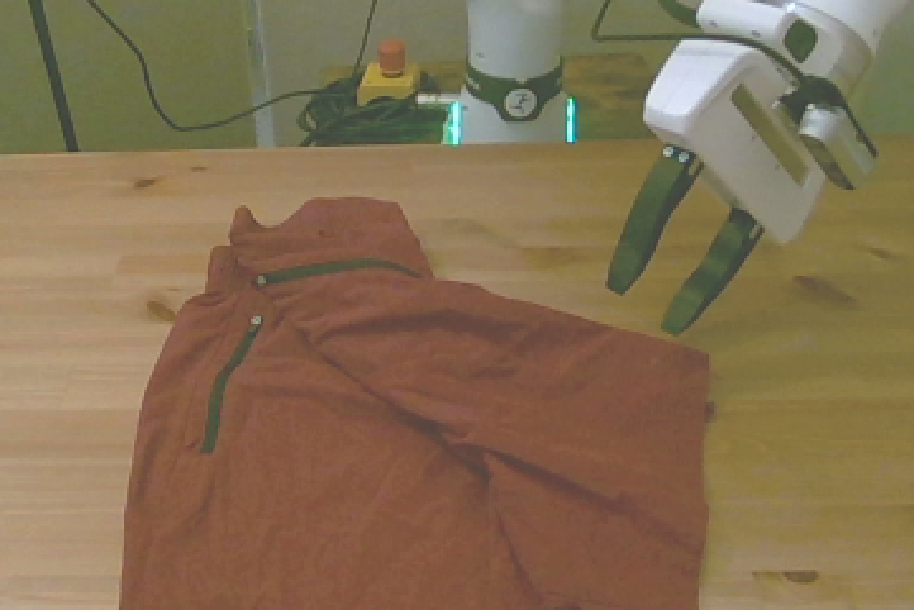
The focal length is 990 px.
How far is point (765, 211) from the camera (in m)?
0.696
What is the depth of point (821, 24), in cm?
64.2
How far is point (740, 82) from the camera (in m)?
0.625
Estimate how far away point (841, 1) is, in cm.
64.4
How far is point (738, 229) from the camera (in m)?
0.708
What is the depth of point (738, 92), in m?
0.632
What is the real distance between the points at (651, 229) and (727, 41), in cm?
12.7
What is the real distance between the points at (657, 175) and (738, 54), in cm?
9.3
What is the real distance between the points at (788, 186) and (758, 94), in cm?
9.2
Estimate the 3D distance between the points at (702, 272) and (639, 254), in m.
0.093
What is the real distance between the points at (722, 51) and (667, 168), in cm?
8.1
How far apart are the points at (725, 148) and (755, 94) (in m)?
0.041
